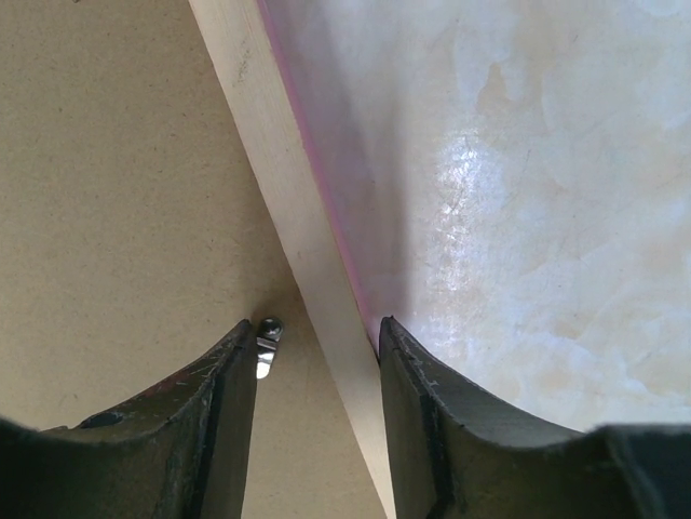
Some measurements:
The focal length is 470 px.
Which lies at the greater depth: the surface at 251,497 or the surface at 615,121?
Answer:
That would be the surface at 251,497.
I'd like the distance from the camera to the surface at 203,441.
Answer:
It's roughly 73 mm from the lens.
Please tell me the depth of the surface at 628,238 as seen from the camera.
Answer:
148 mm or so.
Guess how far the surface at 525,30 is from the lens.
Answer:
That's 127 mm.
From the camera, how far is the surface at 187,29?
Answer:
Estimated at 127 mm.
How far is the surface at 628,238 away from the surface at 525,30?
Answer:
About 71 mm.
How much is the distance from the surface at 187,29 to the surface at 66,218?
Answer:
About 70 mm.
